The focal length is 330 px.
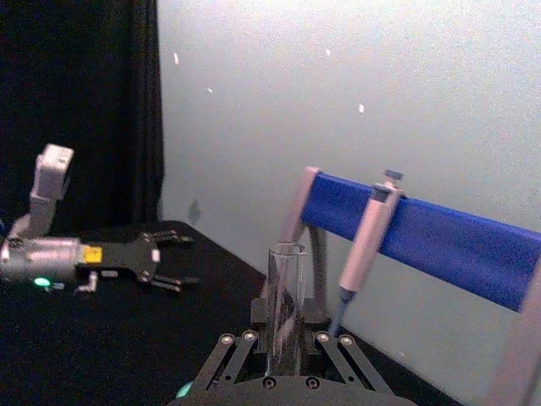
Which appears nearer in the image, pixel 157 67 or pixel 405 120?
pixel 405 120

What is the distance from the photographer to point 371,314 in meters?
0.531

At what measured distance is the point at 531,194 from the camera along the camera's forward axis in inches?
14.22

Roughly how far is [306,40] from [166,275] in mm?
520

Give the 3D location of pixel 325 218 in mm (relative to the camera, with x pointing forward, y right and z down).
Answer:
(430, 73, 20)

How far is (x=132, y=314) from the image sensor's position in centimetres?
54.7

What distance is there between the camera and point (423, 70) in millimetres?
432

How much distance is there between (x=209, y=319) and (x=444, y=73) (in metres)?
0.498

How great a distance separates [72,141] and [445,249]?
0.930 metres

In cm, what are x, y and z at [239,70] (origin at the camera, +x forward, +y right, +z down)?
(71.5, -6.2, -28.6)

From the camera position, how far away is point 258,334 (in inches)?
5.49

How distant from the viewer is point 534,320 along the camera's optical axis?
0.262 meters

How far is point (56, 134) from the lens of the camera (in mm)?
863

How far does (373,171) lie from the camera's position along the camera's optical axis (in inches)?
19.80

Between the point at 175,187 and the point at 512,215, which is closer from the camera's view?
the point at 512,215

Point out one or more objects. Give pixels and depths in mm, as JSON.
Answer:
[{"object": "tube", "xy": [286, 296], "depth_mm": 140}]

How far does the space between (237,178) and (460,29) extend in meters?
0.495
